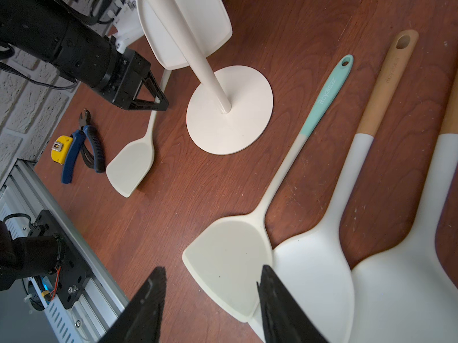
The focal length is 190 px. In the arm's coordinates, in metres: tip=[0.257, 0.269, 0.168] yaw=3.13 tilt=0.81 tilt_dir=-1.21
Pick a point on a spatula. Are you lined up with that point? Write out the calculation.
Spatula: at (225, 257)
Where the gripper would land if lowered vertically: (259, 248)
Error right in the picture ≈ -0.037 m
Error up in the picture ≈ -0.010 m
Picture right, in the arm's axes = (cos(yaw), sin(yaw)) = (cos(3.13), sin(3.13)) = (-1.000, 0.012)
Picture up, in the arm's axes = (-sin(yaw), cos(yaw)) = (-0.012, -1.000)
Move = error right · picture right + error up · picture up = -0.037 · (-1.000, 0.012) + (-0.010) · (-0.012, -1.000) = (0.037, 0.010) m
Goal = tip + move = (0.257, 0.269) + (0.037, 0.010) = (0.294, 0.279) m
Distance to move = √(0.037² + 0.010²) = 0.038 m
Lined up (within 0.02 m)? 0.038 ≥ 0.02, so no
